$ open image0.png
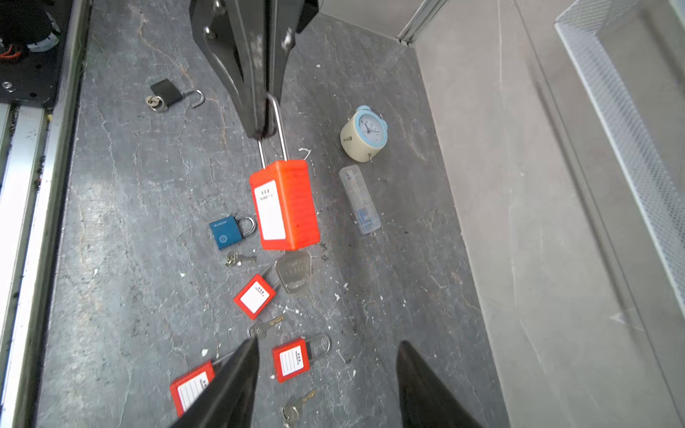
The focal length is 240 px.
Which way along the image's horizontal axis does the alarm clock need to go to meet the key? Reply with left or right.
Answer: Left.
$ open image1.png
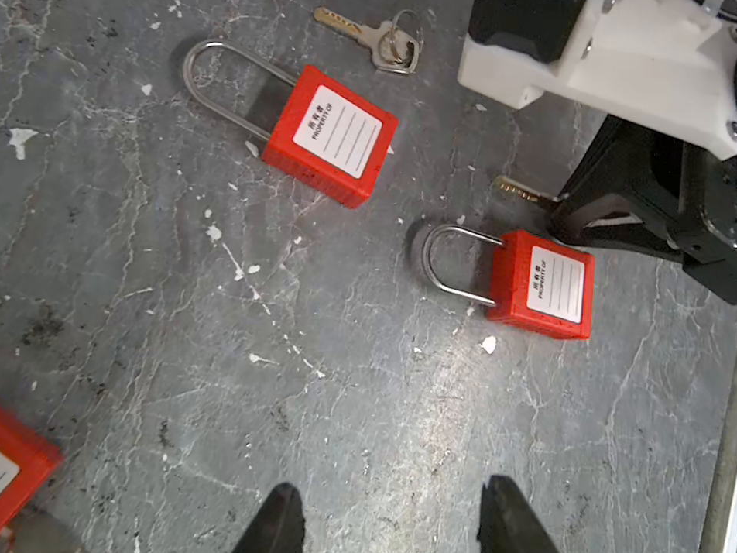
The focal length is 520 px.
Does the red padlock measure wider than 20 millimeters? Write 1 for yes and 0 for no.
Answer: 1
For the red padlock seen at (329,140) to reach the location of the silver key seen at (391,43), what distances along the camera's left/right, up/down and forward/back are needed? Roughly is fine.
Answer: Right: 25 millimeters, up: 49 millimeters, forward: 39 millimeters.
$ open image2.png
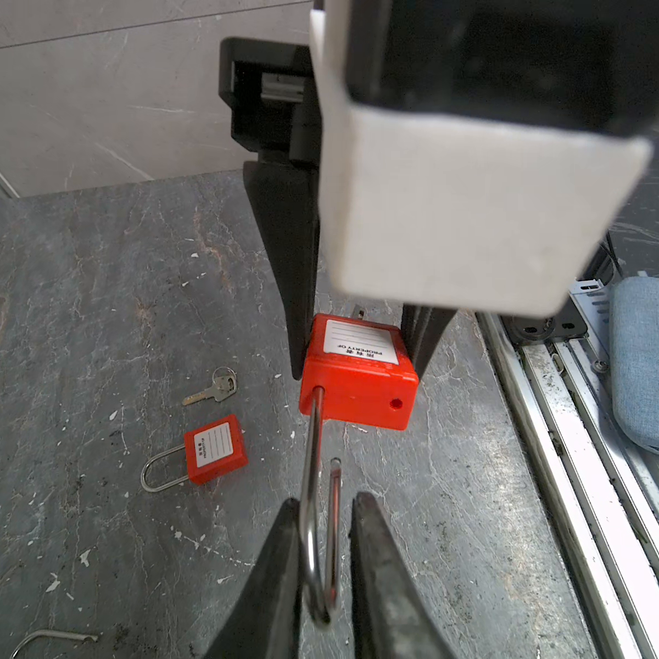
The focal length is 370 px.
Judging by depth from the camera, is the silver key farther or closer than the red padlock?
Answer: Farther.
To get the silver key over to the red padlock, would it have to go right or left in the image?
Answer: Right.
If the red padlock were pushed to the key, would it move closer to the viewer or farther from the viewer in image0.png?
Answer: Farther.
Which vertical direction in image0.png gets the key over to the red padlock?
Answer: Up.
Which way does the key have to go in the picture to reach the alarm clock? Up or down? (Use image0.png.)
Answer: Up.
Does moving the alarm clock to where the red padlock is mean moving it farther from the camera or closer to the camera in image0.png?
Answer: Closer.
